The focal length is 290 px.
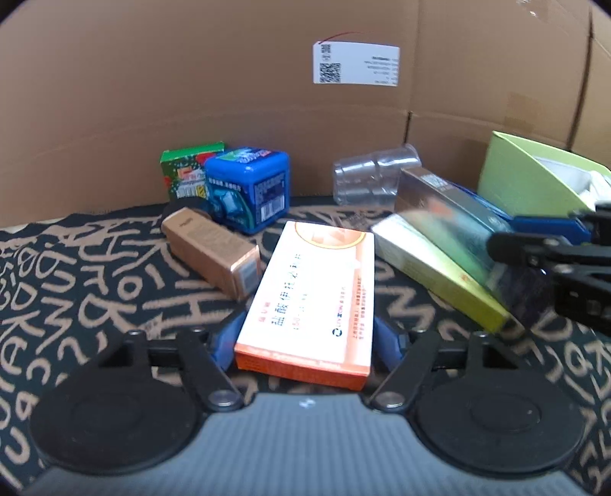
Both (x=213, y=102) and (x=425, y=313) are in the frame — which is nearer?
(x=425, y=313)

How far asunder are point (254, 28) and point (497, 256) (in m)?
0.249

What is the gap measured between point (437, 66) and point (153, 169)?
0.304m

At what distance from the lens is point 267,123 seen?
0.794 ft

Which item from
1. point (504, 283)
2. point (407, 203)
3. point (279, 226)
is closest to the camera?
point (504, 283)

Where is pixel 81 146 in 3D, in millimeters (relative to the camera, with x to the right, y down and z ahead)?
(-232, -108, 212)

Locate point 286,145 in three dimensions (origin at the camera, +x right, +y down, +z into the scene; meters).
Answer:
(-0.019, -0.100, 0.259)

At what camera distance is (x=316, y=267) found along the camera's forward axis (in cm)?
15.5

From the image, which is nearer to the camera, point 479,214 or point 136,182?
point 479,214

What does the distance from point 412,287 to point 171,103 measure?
25.5 centimetres

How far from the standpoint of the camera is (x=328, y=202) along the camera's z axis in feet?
0.918

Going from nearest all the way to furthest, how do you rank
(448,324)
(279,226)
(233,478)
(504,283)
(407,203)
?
(233,478), (504,283), (448,324), (407,203), (279,226)

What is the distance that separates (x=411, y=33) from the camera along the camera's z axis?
0.637ft

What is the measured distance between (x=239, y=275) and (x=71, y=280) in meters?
0.159

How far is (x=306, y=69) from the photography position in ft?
0.700

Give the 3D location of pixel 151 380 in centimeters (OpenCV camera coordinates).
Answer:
(-4.1, 3.4, 6.1)

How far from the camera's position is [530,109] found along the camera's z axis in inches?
9.96

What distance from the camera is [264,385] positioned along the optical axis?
5.35 inches

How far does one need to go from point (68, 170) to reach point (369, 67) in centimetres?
32.9

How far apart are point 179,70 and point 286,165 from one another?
5.20 inches

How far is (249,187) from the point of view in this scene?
207mm

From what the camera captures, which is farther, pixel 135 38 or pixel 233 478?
pixel 135 38

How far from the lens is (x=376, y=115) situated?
250 mm
